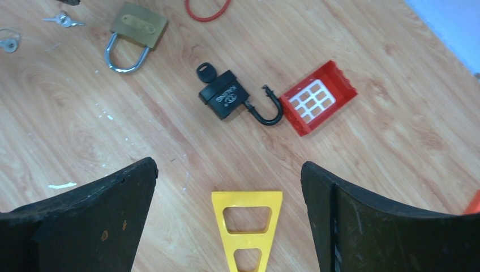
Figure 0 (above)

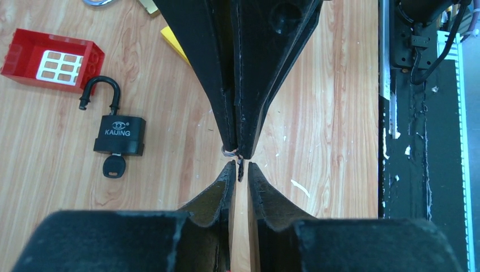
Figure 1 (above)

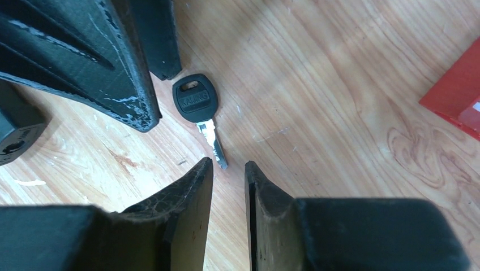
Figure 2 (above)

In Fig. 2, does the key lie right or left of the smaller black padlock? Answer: right
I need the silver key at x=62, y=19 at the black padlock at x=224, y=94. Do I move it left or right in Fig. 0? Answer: right
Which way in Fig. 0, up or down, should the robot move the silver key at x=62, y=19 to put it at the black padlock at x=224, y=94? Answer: down
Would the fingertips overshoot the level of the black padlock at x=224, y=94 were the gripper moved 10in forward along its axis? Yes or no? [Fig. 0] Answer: Yes.
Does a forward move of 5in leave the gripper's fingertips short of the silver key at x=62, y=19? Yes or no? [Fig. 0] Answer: Yes.
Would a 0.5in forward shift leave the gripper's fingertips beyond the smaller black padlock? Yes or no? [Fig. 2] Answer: No.
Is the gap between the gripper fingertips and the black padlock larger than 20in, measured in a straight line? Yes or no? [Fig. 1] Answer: No.
